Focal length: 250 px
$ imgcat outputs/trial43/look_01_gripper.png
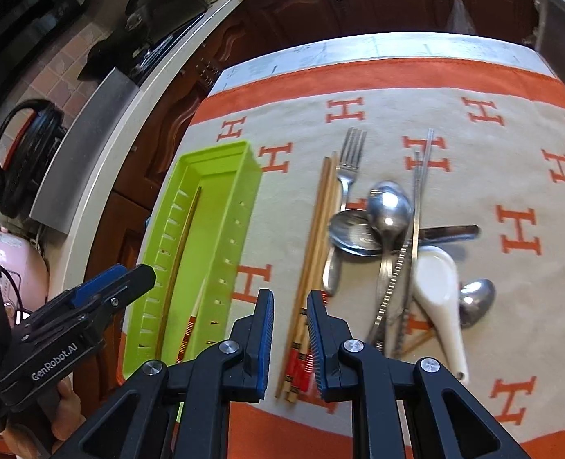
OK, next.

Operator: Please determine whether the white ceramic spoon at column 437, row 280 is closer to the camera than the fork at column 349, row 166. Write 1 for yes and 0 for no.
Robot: 1
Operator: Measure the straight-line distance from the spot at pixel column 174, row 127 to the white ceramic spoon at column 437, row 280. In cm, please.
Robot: 57.5
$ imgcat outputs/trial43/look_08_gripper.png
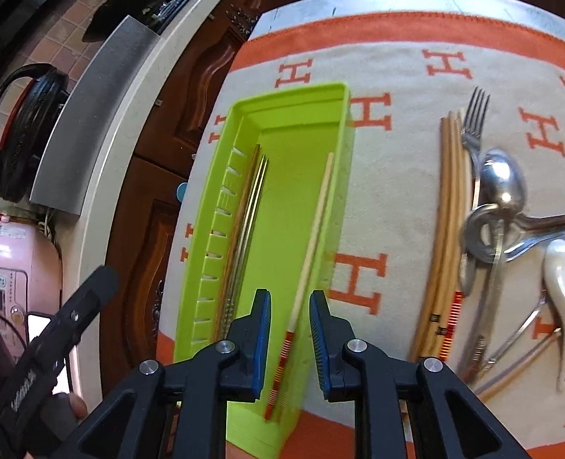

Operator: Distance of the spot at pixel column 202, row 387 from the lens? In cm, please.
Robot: 5.8
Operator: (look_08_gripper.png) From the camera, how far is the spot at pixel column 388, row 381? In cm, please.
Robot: 5.8
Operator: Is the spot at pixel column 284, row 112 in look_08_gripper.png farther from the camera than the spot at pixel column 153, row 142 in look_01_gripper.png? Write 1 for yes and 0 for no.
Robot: 0
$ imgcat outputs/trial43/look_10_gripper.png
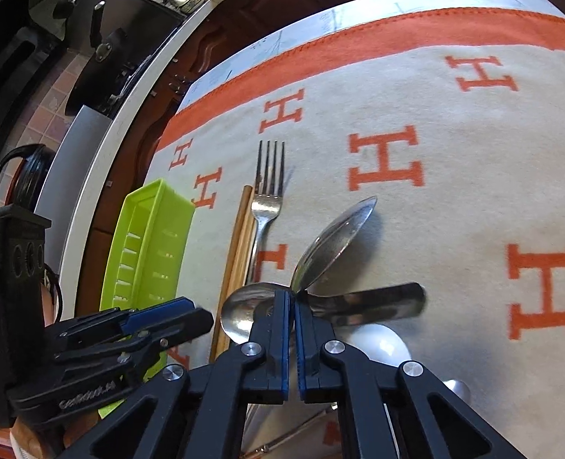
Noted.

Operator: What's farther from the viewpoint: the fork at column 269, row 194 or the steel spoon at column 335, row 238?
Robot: fork
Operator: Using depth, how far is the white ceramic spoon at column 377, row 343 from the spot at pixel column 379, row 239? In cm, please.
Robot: 5.4
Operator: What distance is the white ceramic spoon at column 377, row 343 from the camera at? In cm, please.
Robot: 10.0
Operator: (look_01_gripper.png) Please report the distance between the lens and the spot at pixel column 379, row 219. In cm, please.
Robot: 19.9
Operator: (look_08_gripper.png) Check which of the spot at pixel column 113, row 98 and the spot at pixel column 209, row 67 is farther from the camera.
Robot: spot at pixel column 209, row 67
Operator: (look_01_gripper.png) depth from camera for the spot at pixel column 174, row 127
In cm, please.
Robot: 51.1
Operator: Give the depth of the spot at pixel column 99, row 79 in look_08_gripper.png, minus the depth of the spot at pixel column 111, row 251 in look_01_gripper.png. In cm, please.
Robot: -13.0
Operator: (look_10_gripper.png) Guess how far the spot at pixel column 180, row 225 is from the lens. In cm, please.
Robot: 23.1
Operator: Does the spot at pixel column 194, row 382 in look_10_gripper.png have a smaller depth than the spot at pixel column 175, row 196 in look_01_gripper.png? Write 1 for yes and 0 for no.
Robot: 1
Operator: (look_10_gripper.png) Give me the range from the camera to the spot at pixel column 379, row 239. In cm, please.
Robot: 12.6
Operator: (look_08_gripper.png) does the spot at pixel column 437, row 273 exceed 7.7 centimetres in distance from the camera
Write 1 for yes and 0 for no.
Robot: 1
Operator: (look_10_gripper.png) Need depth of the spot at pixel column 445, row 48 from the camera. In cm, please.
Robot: 12.9
